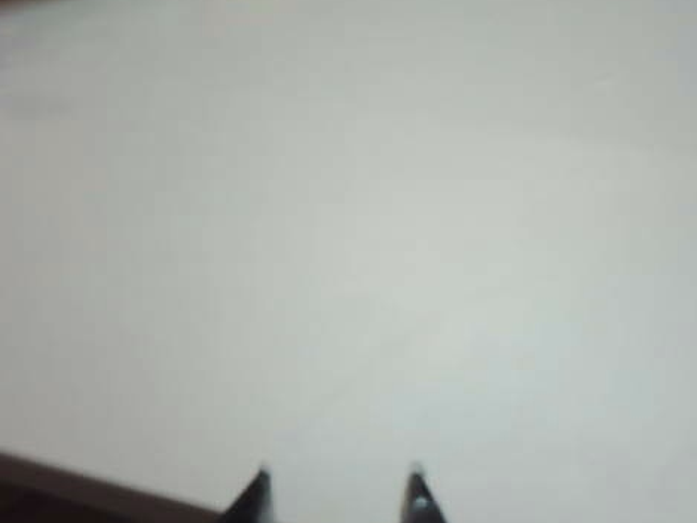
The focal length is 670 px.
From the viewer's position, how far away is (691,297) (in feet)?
0.821

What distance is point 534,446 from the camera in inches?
8.32

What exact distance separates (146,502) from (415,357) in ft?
0.313

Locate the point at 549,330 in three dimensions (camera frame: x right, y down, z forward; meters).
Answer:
(0.073, 0.025, 0.244)

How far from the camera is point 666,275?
259 mm

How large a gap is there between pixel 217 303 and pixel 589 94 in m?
0.230

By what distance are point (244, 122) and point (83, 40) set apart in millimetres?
141

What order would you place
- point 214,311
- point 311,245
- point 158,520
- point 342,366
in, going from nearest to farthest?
point 158,520, point 342,366, point 214,311, point 311,245

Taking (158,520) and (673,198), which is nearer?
(158,520)

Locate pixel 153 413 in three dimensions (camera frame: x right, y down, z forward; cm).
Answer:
(-6.3, 4.9, 23.0)

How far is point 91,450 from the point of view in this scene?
0.728 feet

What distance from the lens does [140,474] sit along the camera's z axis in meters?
0.215

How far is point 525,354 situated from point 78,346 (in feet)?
0.522

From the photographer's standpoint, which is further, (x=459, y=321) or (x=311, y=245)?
(x=311, y=245)

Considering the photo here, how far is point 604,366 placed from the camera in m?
0.231

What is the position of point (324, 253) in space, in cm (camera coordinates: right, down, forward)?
(-1.0, -0.3, 27.9)

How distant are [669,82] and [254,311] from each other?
10.48 inches

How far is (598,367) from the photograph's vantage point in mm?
231

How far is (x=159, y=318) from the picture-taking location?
0.259 m

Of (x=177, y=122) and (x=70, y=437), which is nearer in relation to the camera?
(x=70, y=437)

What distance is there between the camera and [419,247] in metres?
0.279

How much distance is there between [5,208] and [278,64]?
16.4cm

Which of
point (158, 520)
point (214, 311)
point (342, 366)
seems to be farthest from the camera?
point (214, 311)
